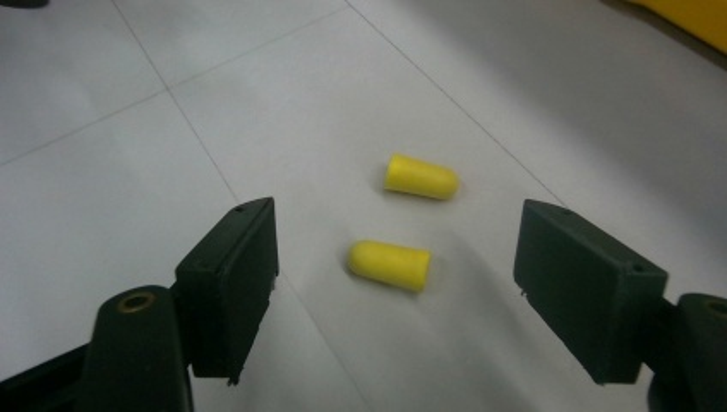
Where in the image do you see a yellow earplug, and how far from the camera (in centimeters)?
(390, 263), 11.1 centimeters

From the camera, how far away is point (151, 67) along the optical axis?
161mm

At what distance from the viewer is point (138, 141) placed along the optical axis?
0.472 ft

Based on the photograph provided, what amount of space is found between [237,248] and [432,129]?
0.099 m

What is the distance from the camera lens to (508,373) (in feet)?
0.355

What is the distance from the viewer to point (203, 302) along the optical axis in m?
0.063

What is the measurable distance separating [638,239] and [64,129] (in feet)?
0.711

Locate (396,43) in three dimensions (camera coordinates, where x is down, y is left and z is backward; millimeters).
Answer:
(-73, -15, -167)

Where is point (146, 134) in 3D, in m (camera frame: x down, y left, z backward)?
(-0.028, 0.085, -0.145)

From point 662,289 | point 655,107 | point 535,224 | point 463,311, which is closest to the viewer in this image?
point 662,289

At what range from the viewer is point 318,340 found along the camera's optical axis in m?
0.112

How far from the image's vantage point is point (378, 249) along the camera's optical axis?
11.3 cm

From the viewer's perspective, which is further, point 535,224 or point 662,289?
point 535,224

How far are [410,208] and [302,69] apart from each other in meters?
0.079

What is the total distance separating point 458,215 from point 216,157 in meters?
0.092

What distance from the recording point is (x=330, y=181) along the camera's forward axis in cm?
13.6

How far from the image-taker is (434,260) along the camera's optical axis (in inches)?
4.85

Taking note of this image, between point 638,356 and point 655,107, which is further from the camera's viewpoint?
point 655,107
